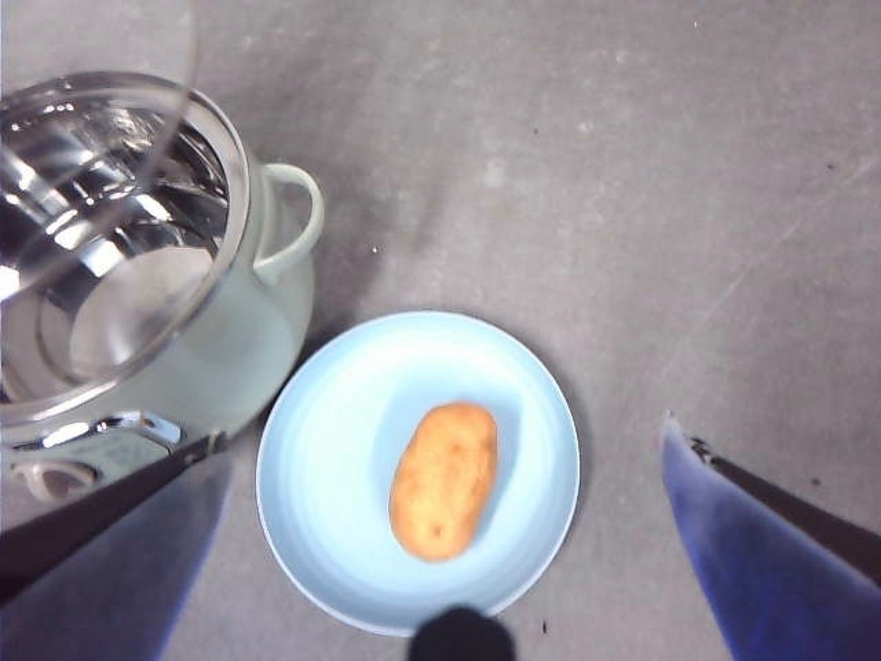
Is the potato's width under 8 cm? Yes.
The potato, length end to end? Probably 9.0 cm.
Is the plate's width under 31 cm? Yes.
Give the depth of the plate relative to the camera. About 42.2 cm.
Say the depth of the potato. I'd estimate 34.8 cm.
